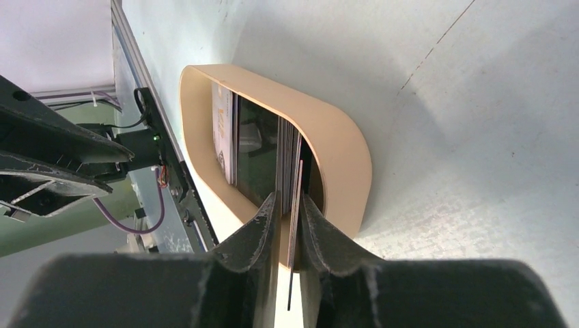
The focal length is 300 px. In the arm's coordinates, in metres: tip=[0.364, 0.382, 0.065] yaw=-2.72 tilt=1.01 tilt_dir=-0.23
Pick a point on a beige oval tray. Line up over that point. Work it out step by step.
Beige oval tray: pixel (330, 131)
Spot straight below the gripper: (353, 174)
Gap right in the picture ≈ 0.005 m, ignoring height (the point only appears left of the landing spot because of the viewpoint)
Gap up in the picture ≈ 0.032 m
Picture right, in the arm's axes = (cos(yaw), sin(yaw)) = (cos(-2.72), sin(-2.72)) = (-0.912, -0.409)
Picture up, in the arm's axes = (-sin(yaw), cos(yaw)) = (0.409, -0.912)
Move = gap right × picture right + gap up × picture up = 0.005 × (-0.912, -0.409) + 0.032 × (0.409, -0.912) = (0.009, -0.031) m
New position = tip + move = (0.364, 0.382) + (0.009, -0.031) = (0.373, 0.351) m
Length of the move = √(0.009² + (-0.031)²) = 0.032 m
Lined up already (within 0.02 m)? 0.032 ≥ 0.02, so no
